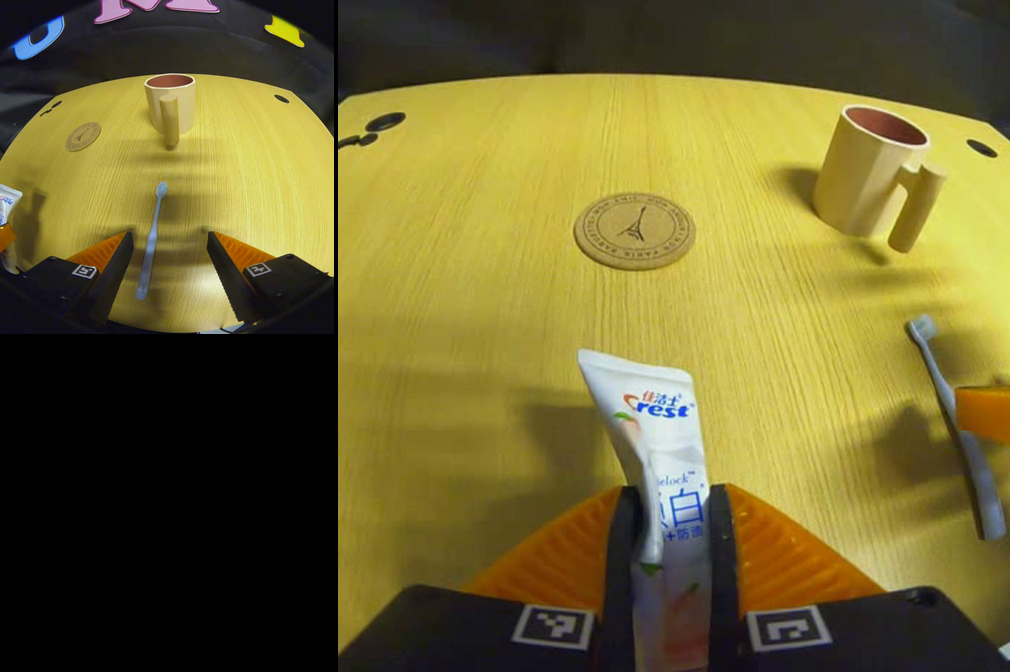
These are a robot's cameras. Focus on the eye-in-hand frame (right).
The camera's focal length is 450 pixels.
Give an estimate of the distance between the round brown cork coaster located at (x=634, y=232) and the yellow wooden table located at (x=365, y=369).
A) 21.5 cm B) 13.5 cm C) 34.3 cm
A) 21.5 cm
Is the width of the round brown cork coaster located at (x=634, y=232) above 5 cm?
A) Yes B) No
A) Yes
